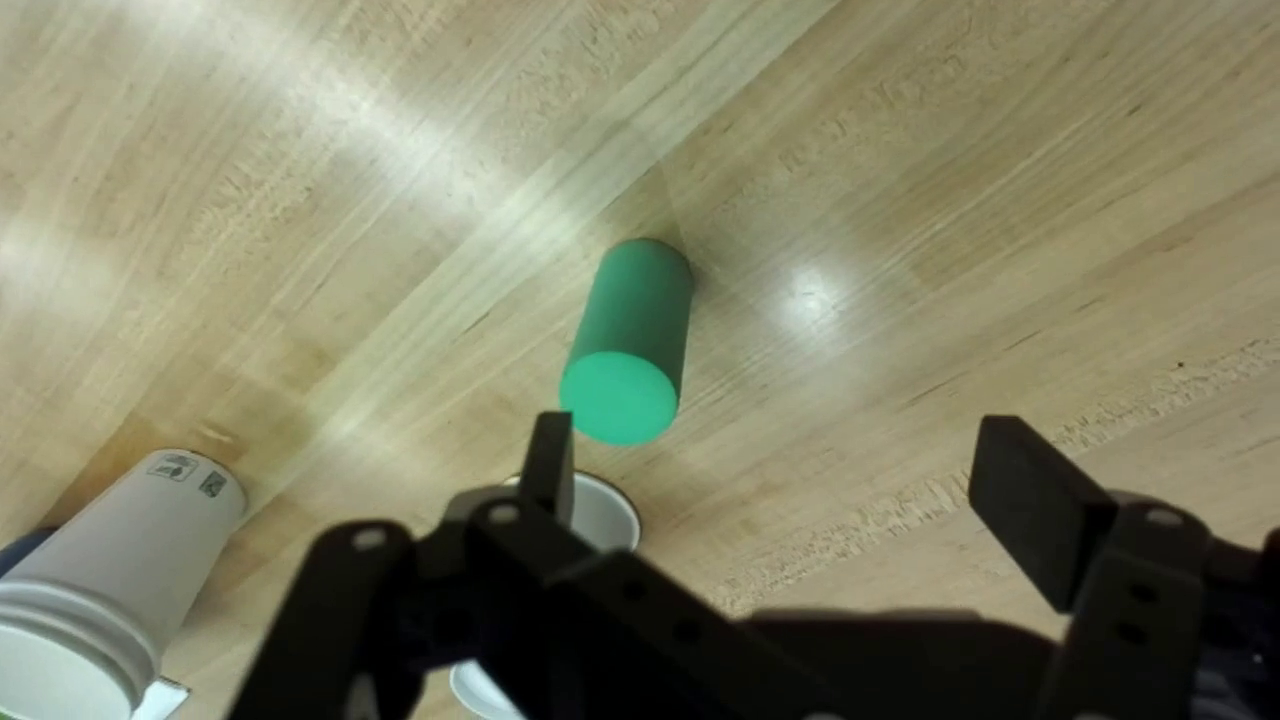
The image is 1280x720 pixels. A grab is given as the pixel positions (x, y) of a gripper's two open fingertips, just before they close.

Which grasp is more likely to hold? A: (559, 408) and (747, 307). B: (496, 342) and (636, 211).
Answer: A

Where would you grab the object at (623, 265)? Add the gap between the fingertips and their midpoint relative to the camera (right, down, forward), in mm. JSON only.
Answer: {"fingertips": [[544, 324], [717, 366]], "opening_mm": 59, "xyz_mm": [-3, -5, 242]}

